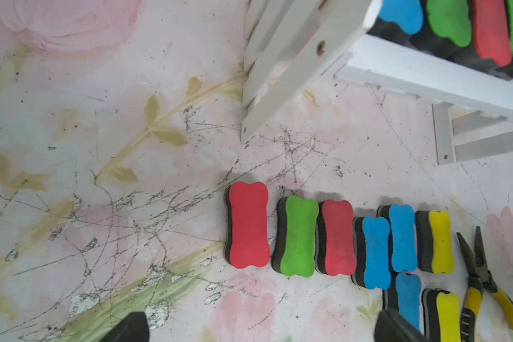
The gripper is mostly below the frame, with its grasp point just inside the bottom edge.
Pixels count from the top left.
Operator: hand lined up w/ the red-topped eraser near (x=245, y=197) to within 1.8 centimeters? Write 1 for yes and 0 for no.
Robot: 0
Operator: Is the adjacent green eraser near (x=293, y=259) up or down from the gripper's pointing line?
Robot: You'd move down.
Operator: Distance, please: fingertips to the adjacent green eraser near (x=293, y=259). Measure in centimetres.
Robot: That's about 14.3 centimeters.
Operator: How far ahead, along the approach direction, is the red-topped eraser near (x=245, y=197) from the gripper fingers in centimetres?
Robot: Around 13.5 centimeters forward.
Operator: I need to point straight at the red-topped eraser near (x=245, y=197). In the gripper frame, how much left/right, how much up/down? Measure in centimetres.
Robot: Move 1.5 centimeters left and 2.5 centimeters down.
